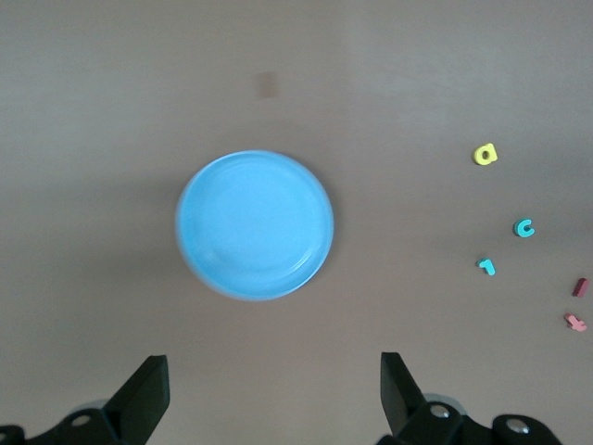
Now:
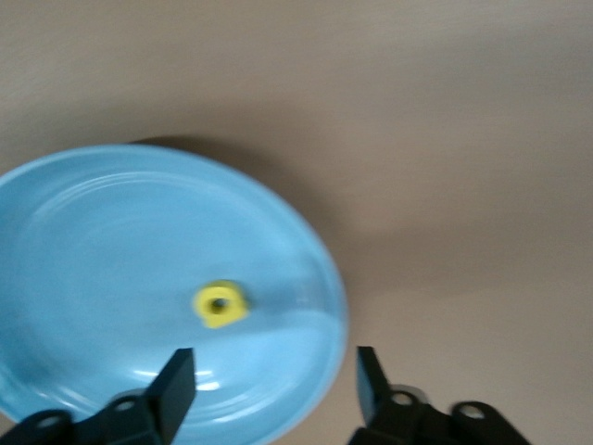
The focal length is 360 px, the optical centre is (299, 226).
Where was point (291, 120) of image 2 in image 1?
[321, 151]
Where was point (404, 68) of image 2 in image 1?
[364, 137]
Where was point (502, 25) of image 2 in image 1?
[400, 126]
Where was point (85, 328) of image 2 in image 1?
[222, 228]
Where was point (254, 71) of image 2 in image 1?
[309, 132]
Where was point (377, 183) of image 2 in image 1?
[351, 179]
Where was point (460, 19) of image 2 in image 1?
[385, 123]
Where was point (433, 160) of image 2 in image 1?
[374, 173]
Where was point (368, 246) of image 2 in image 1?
[346, 206]
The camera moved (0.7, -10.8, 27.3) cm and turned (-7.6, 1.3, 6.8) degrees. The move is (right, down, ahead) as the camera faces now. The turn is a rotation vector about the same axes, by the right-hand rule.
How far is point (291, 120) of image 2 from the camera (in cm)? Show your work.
In image 1: (321, 151)
Lens distortion: small
Without the rotation = (321, 151) rotated by (7.6, -1.3, -6.8) degrees = (301, 98)
Parallax in y = 98 - 120 = -22 px
Pixels from centre = 98 - 226 = -128 px
Depth = (focal length * move down - pixels from centre * move ahead) / parallax = (360 * (-10.8) - (-128) * 27.3) / (-22) = (-3888 - (-3494.4)) / (-22) = -393.6 / (-22) = 17.9 cm
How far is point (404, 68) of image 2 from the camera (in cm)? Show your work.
In image 1: (364, 137)
Lens distortion: small
Without the rotation = (364, 137) rotated by (7.6, -1.3, -6.8) degrees = (344, 78)
Parallax in x = 344 - 404 = -60 px
Pixels from centre = 344 - 299 = 45 px
Depth = (focal length * move right - pixels from centre * move ahead) / parallax = (360 * 0.7 - 45 * 27.3) / (-60) = (252 - 1228.5) / (-60) = -976.5 / (-60) = 16.3 cm
